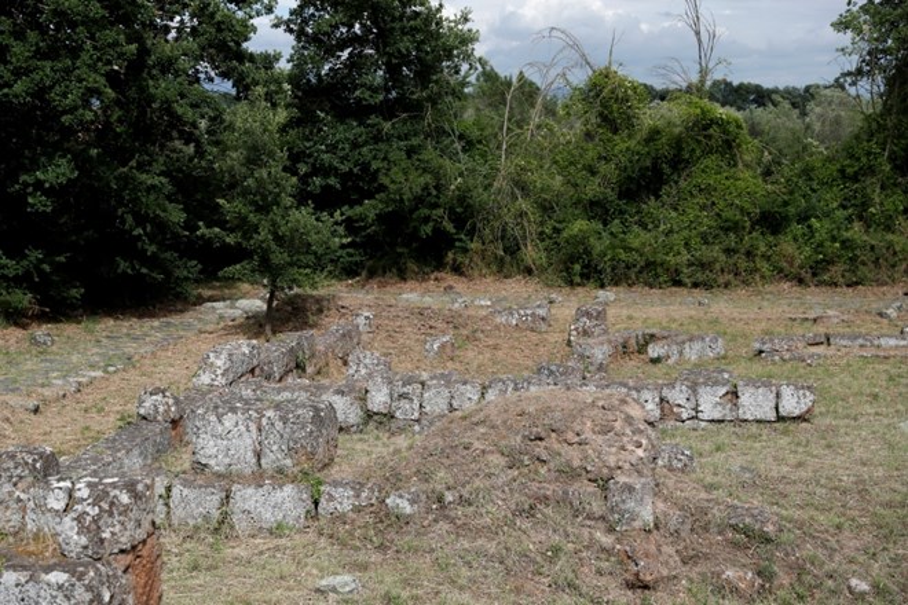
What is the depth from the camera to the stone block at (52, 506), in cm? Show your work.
Edge pixels: (57, 476), (41, 534)
Actual size across the view ≈ 37.0 cm
Size in the image = √((57 − 41)² + (534 − 476)²) = 60 px
Focal length ≈ 990 px
Distance = focal length × actual size / size in the image = 990 × 37.0 / 60 = 610.5 cm
